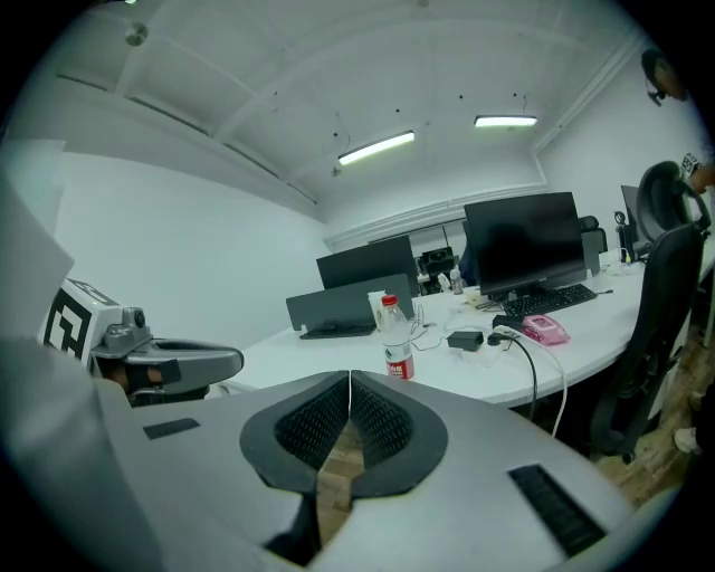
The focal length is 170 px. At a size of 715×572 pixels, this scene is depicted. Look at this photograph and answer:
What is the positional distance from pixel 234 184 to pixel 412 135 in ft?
8.232

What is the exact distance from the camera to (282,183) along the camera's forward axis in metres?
2.680

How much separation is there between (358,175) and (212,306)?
357.0cm

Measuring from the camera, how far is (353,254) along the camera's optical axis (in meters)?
1.037

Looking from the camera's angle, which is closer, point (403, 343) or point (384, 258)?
point (403, 343)

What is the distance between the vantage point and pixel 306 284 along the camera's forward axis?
2.696 metres

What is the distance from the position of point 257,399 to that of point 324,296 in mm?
939

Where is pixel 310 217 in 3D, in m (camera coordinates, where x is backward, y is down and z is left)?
(-3.243, -1.436, 0.931)

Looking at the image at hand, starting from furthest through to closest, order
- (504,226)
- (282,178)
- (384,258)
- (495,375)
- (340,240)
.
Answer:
(340,240)
(282,178)
(384,258)
(504,226)
(495,375)

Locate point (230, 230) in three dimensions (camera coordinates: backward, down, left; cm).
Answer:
(-160.9, -64.5, 141.5)

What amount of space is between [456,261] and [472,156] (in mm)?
2277

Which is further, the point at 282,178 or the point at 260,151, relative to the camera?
the point at 282,178

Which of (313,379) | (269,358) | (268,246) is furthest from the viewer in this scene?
(268,246)

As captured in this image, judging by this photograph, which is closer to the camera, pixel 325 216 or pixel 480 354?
pixel 480 354

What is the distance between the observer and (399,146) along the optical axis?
101.87 inches

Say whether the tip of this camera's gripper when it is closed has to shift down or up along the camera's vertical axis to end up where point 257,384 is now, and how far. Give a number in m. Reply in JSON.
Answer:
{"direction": "down", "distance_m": 0.292}

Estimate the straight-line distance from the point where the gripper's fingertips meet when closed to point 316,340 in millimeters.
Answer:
857

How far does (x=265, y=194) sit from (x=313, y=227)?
1.177 metres

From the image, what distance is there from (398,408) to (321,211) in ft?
13.781

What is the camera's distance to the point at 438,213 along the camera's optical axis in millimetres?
3152

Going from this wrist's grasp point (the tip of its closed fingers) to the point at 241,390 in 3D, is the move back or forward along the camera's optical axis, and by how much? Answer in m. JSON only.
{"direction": "forward", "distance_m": 0.428}

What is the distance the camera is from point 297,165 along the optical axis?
2.676 meters

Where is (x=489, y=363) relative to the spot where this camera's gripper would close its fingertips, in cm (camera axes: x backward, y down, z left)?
(-22.7, 13.6, -34.0)

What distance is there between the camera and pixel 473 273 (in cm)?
124.5

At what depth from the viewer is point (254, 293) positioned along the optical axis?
69.90 inches

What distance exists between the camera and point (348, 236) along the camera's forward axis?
11.654ft

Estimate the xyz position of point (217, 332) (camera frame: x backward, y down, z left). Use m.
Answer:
(-1.292, 0.419, 1.290)
